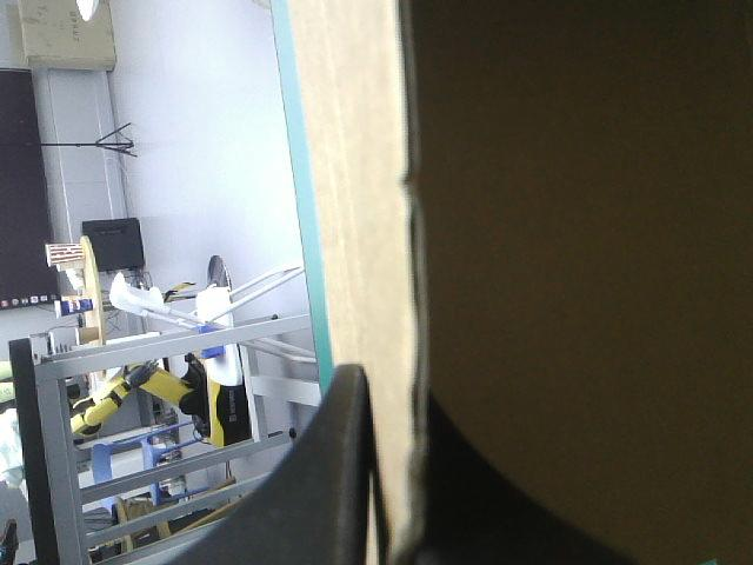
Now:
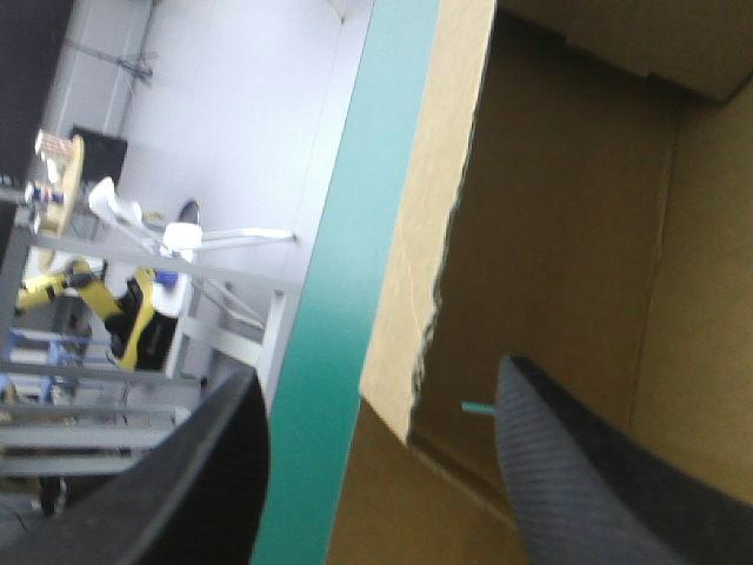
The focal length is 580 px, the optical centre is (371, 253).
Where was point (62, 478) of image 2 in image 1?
out of view
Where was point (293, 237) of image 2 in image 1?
hidden
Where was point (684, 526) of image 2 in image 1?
on the gripper
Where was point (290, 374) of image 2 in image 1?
hidden
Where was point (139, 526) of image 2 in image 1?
on the gripper
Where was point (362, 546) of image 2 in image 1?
out of view
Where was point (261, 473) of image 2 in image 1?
on the gripper
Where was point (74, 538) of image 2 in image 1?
on the gripper
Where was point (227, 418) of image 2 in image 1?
on the gripper
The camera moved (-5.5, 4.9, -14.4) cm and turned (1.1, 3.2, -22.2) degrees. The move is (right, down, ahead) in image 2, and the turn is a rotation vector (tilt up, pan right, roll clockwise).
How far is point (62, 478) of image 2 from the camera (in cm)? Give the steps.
In image 1: out of view, so can't triangulate
Estimated depth ~ 186.7 cm
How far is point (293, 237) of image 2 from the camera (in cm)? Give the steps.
In image 1: hidden, so can't triangulate
Estimated depth ~ 228.1 cm
